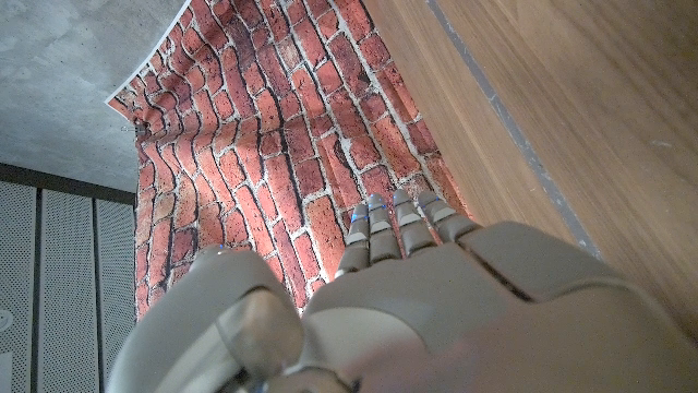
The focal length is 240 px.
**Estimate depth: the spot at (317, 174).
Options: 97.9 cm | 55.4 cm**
55.4 cm

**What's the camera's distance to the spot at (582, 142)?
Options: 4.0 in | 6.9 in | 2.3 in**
6.9 in

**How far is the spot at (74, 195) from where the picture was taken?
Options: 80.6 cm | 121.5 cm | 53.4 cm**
121.5 cm

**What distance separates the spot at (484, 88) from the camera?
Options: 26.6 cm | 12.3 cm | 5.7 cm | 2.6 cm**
26.6 cm

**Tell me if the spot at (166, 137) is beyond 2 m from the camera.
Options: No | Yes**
No

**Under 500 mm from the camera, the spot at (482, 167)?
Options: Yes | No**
Yes

